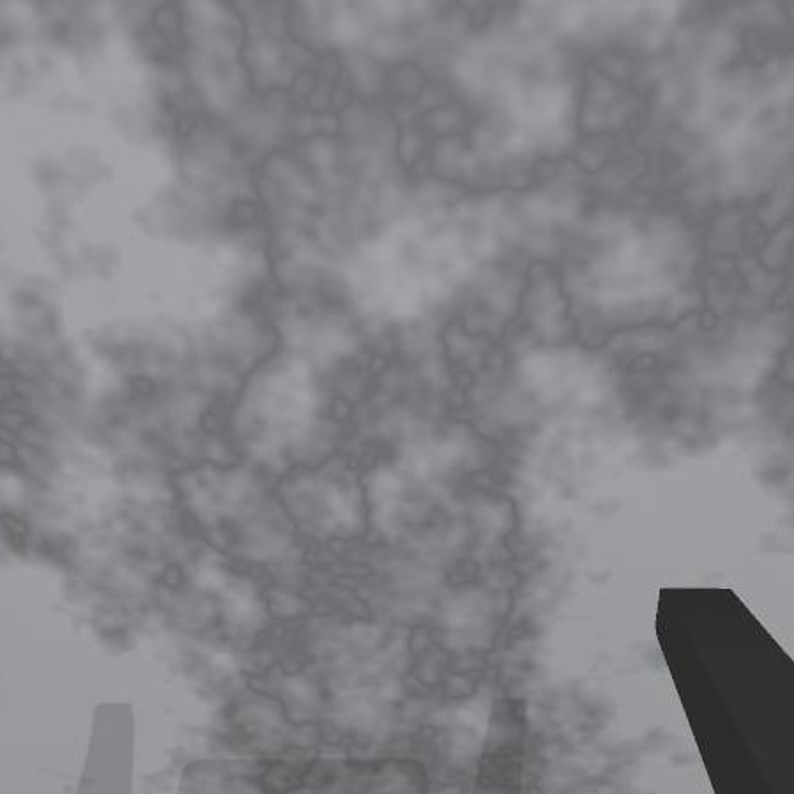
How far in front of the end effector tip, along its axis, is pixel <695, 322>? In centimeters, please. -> 6.0 centimeters.
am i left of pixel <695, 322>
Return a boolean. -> True
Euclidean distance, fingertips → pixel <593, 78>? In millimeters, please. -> 83 millimeters.
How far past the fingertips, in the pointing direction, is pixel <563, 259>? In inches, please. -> 2.4 inches.
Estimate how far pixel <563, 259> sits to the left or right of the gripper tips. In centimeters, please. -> 3.3 centimeters right.
